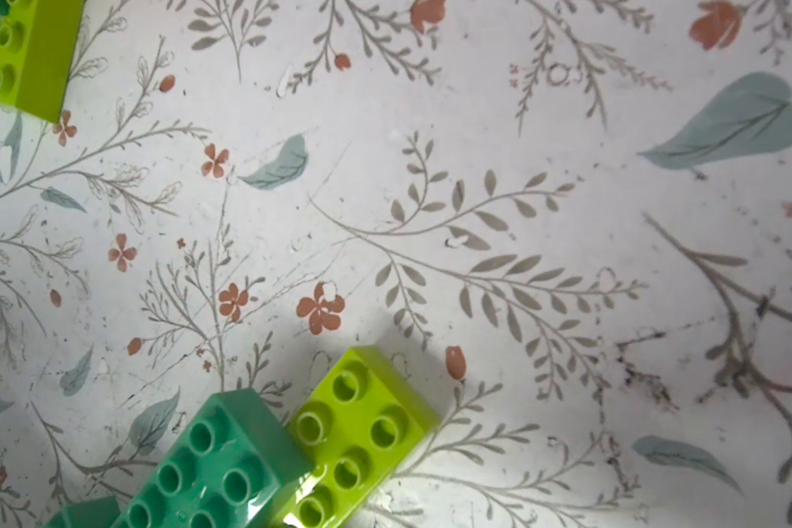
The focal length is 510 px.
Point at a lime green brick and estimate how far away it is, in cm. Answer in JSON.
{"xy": [365, 418], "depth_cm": 13.8}
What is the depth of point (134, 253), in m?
0.205
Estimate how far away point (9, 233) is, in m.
0.236
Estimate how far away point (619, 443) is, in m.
0.137
